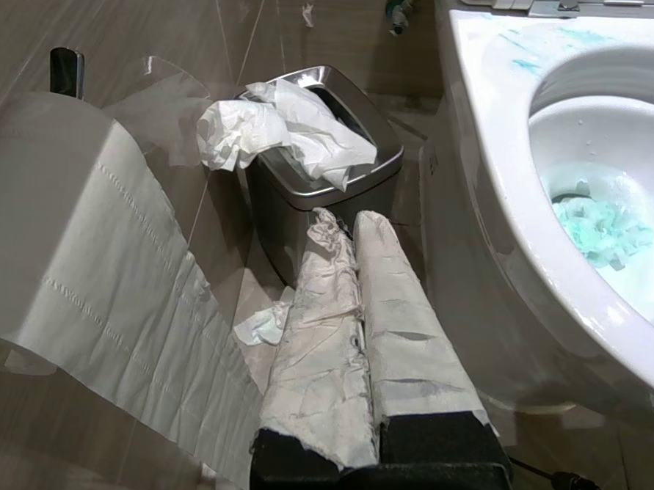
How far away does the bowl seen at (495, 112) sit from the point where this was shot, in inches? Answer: 19.9 in
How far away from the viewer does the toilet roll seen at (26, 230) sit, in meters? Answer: 0.165 m
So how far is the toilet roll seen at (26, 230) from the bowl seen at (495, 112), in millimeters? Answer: 460 mm
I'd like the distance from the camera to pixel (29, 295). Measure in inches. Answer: 6.3 in
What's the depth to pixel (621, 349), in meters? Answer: 0.360 m
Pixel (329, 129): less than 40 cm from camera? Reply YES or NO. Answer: NO
